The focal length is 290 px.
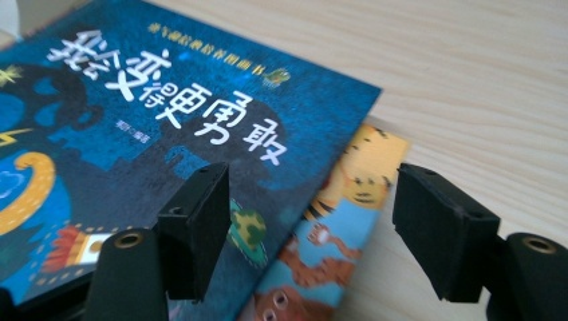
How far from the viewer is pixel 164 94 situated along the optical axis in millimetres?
160

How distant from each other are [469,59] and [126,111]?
0.769ft

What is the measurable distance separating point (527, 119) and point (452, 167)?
0.066 meters

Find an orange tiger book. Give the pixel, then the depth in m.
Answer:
(335,228), 0.123 m

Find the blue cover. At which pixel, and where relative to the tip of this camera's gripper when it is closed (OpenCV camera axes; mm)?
[166, 134], offset (-63, -19, 23)

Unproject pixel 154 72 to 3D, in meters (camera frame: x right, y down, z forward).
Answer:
(-0.075, -0.051, 0.169)

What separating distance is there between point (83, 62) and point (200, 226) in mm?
166

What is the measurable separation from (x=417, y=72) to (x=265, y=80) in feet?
0.389

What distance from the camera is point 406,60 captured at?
219 millimetres

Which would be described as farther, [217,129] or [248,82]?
[248,82]

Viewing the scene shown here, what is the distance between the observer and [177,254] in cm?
6.5

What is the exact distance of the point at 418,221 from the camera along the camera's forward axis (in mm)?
83

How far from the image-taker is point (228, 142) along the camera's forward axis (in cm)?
13.4

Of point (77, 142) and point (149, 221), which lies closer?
point (149, 221)

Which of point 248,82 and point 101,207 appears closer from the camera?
point 101,207

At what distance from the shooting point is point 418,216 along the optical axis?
84 millimetres

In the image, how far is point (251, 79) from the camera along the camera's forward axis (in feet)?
0.546

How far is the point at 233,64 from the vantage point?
17.3 centimetres

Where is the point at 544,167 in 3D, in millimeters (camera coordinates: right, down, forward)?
(149, 4, 165)
